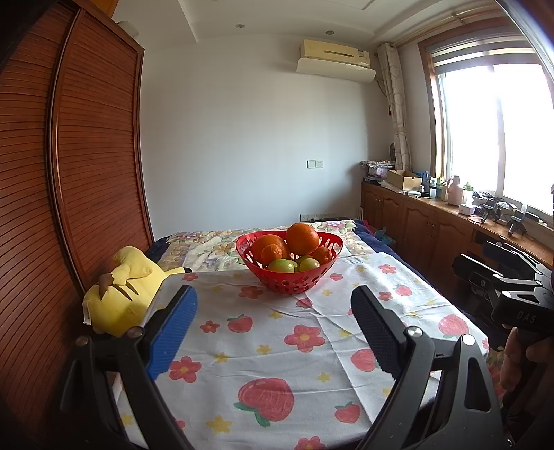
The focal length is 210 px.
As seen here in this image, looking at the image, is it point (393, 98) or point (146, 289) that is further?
point (393, 98)

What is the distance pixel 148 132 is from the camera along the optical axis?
5.916ft

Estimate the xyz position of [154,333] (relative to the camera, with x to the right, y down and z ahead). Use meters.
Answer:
(-0.051, 0.044, 0.072)

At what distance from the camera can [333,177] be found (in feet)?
7.416

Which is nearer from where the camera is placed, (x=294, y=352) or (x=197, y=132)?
(x=294, y=352)

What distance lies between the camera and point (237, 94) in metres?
1.819

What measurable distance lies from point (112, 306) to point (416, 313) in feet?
2.535

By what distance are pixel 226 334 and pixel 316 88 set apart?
7.713 feet

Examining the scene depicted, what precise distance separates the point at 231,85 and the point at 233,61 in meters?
0.303

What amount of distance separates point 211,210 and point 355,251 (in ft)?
5.171

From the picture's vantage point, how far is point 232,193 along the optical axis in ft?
7.162

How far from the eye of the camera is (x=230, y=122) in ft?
6.285

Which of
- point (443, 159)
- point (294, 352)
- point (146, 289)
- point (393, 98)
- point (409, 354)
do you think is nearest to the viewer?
point (409, 354)

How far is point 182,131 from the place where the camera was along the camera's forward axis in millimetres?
1873

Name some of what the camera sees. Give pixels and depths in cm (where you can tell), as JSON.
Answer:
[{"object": "flowered cloth", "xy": [277, 329], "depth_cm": 35.8}, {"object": "red perforated basket", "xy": [294, 282], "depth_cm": 41.0}, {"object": "yellow plush toy", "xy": [125, 289], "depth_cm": 54.0}, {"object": "large orange", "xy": [302, 238], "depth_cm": 51.2}, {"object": "wooden wardrobe", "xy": [52, 208]}]

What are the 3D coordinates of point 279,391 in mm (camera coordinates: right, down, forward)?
(5, 227, 236)

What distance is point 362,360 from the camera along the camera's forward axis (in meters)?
0.273

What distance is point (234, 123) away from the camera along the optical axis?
1.930 metres
